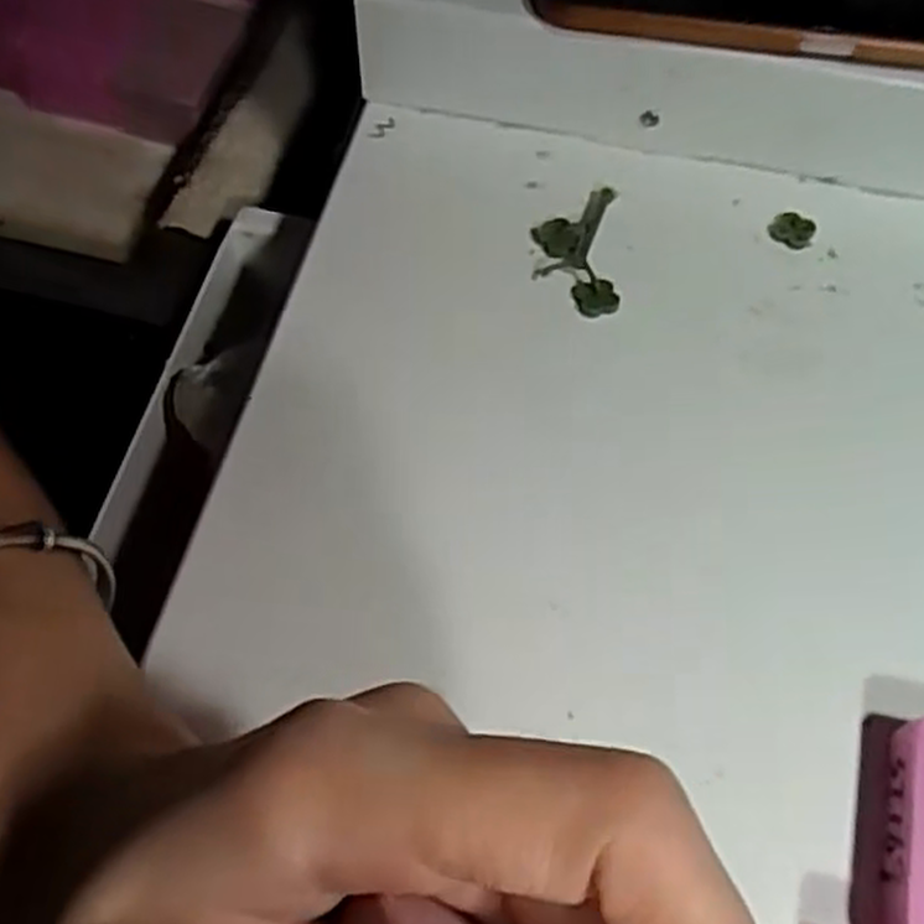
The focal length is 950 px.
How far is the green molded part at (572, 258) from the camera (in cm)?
31.7
